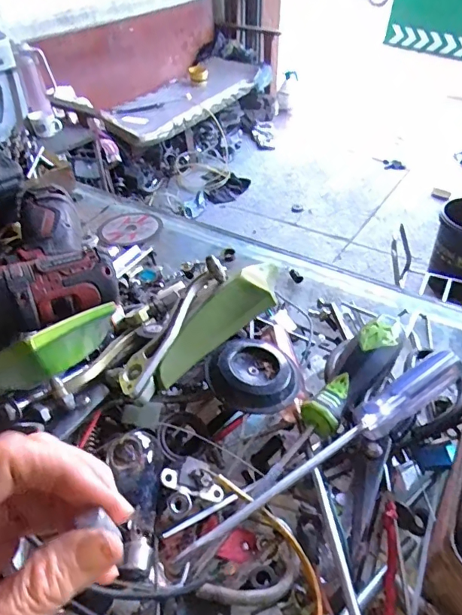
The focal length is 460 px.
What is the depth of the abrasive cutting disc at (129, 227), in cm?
55.6
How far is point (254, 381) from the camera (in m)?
0.320
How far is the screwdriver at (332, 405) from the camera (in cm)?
30.8
